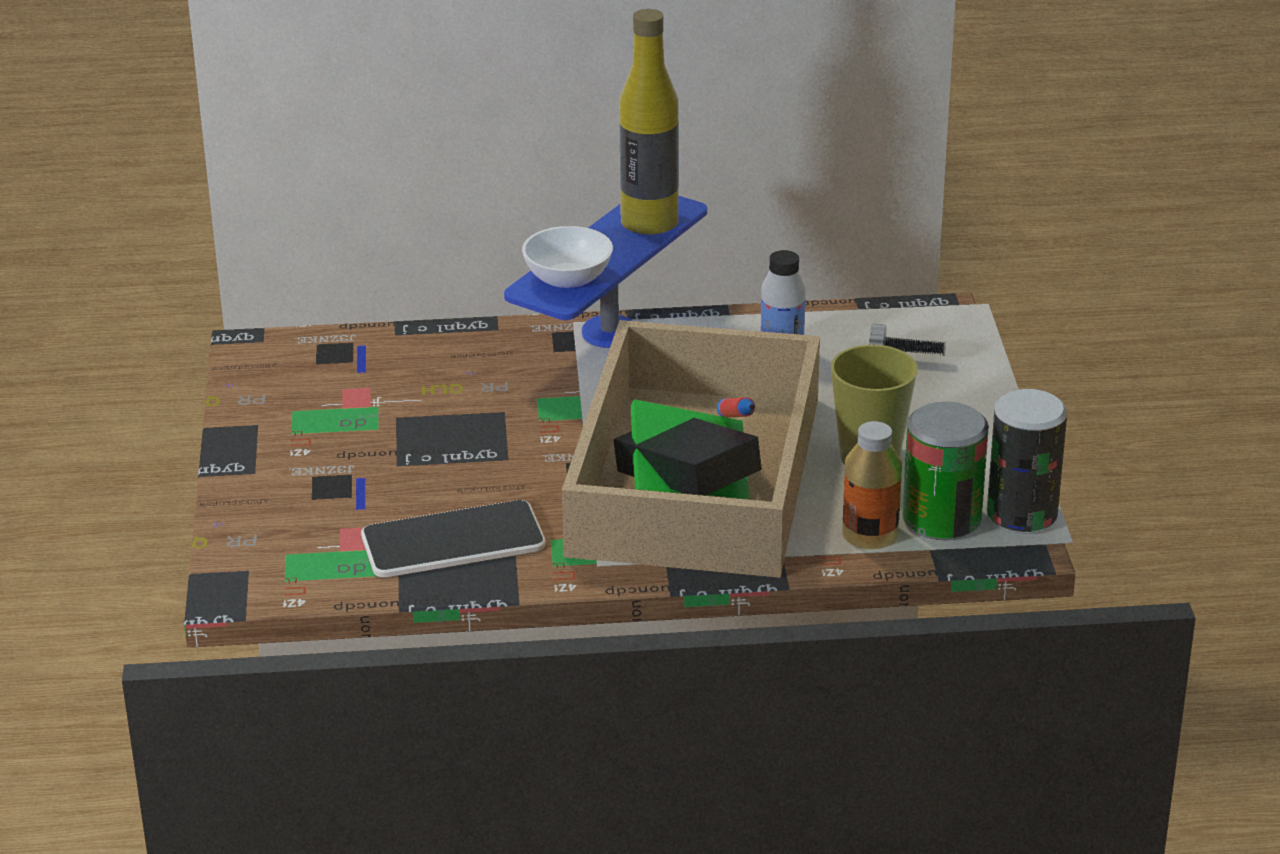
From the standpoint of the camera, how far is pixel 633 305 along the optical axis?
309.0 cm

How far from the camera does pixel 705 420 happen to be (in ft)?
8.369

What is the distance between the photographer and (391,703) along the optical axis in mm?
2054

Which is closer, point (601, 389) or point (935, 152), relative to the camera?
point (601, 389)

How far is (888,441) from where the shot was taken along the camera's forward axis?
7.935 feet

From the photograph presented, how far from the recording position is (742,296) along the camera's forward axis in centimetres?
309.6

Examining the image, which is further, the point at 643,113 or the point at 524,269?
the point at 524,269

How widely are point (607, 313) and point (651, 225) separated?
0.101 metres

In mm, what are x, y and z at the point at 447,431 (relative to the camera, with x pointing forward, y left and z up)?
(2636, 189, -4)

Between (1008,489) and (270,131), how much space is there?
3.143ft

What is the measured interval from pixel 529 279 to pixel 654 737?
0.711 m

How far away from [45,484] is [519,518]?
140.1 cm

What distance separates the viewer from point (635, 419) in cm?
252.1

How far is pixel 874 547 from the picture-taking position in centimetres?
246.3

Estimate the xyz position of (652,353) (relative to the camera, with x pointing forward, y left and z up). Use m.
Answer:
(2.666, -0.012, 0.073)

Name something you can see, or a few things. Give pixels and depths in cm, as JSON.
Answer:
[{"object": "phone", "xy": [452, 538], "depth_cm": 247.1}]

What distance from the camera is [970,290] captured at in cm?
412.5

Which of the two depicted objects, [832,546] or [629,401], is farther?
[629,401]
